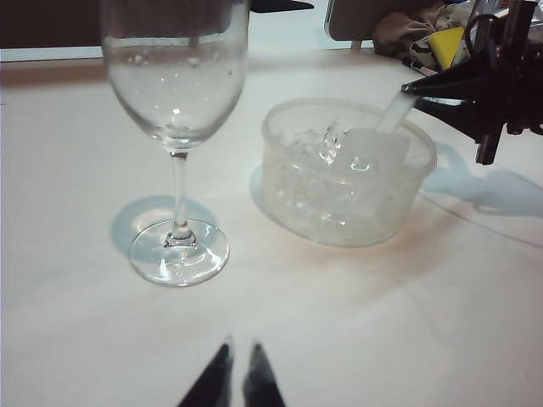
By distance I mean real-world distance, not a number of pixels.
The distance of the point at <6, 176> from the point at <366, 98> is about 504 millimetres.
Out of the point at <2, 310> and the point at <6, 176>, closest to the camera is the point at <2, 310>.
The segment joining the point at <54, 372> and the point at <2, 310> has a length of 60 millimetres.
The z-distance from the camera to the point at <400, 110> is 373 millimetres.
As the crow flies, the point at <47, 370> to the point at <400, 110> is 344 millimetres.
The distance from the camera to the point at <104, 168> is 371 millimetres.
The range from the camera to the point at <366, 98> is 631 millimetres.
